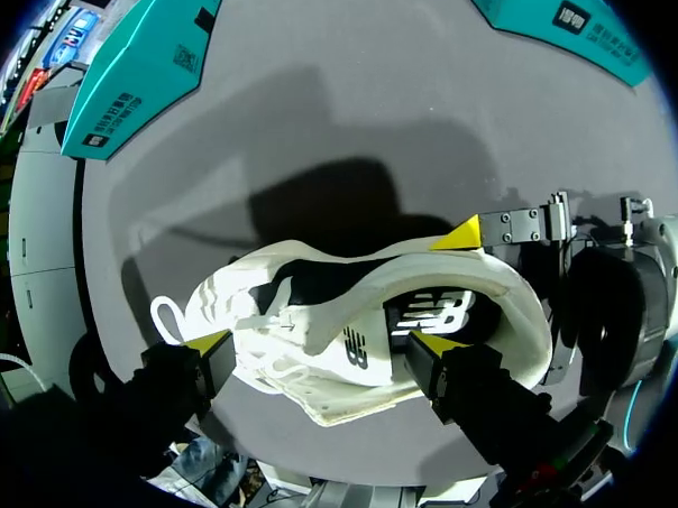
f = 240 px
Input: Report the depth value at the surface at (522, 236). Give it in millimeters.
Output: That's 113 mm.
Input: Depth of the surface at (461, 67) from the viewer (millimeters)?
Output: It's 156 mm away.
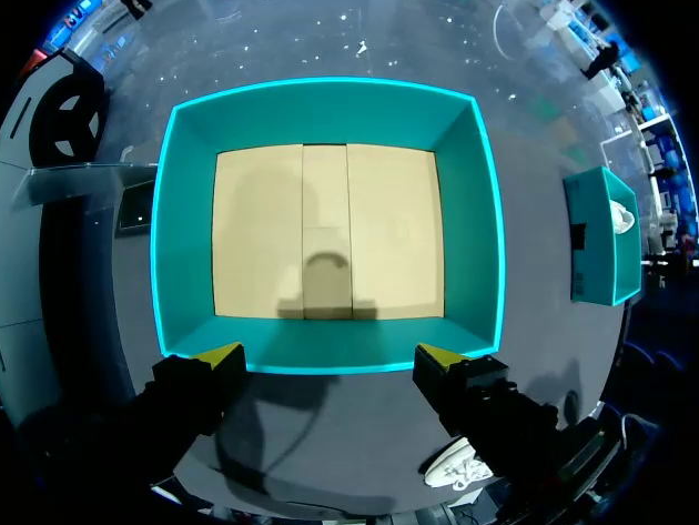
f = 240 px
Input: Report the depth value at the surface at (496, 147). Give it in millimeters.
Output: That's 358 mm.
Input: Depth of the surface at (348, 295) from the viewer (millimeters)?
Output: It's 331 mm away.
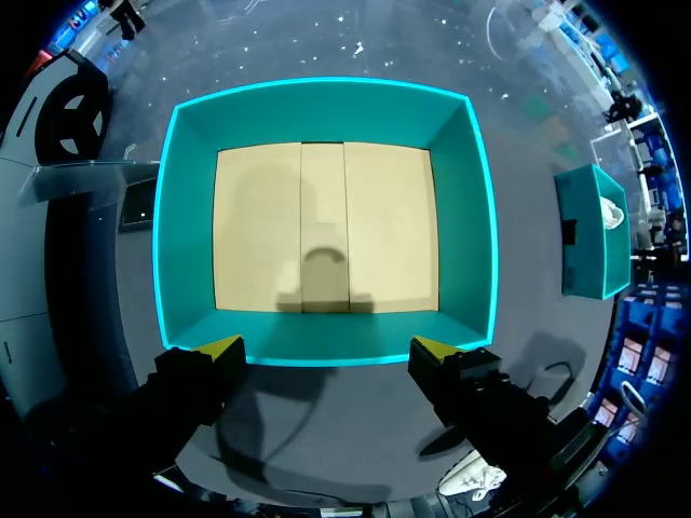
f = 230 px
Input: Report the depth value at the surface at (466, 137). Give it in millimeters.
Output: That's 219 mm.
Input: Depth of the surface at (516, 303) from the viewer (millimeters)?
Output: It's 348 mm away.
